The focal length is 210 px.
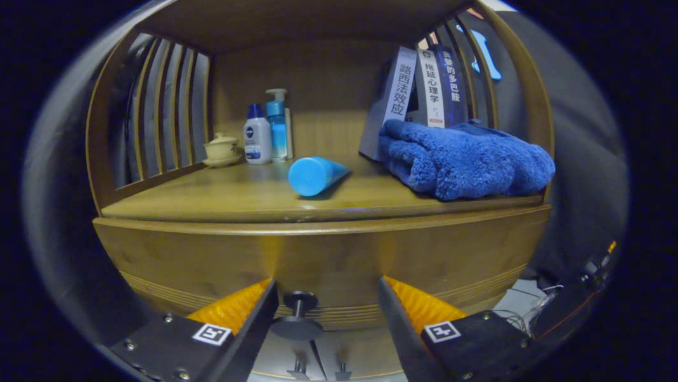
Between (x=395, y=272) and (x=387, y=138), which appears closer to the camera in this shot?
(x=395, y=272)

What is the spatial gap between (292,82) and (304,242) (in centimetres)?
45.4

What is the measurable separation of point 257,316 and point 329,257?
0.062 meters

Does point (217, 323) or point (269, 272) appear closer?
point (217, 323)

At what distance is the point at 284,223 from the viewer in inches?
5.20

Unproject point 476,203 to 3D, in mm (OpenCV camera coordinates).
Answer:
(110, 9, 139)

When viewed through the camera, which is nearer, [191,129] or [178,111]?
[178,111]

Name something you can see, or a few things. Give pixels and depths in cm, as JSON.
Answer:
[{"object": "cabinet", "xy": [326, 252], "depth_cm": 12.5}, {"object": "counter", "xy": [250, 198], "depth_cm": 16.4}, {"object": "deep-blue fluffy towel", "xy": [465, 160], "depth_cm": 12.8}, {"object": "light-blue tube", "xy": [314, 175], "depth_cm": 16.1}, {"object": "pale-blue pump bottle", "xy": [276, 125], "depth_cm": 38.7}, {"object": "cream teacup", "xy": [221, 150], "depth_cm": 37.1}]

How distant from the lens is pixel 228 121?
0.437 meters

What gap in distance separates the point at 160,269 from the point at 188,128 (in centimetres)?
36.7

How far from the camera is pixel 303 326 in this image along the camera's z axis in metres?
0.100

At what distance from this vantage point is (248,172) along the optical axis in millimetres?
300

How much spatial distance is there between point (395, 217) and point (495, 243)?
0.099 metres

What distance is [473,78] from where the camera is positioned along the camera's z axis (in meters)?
0.238

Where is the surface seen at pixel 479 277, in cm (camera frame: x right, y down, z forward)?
(13.2, 8.8, 14.3)

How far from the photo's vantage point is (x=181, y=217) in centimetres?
13.1

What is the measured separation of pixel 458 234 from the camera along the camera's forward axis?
129 millimetres

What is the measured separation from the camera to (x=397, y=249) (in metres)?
0.128
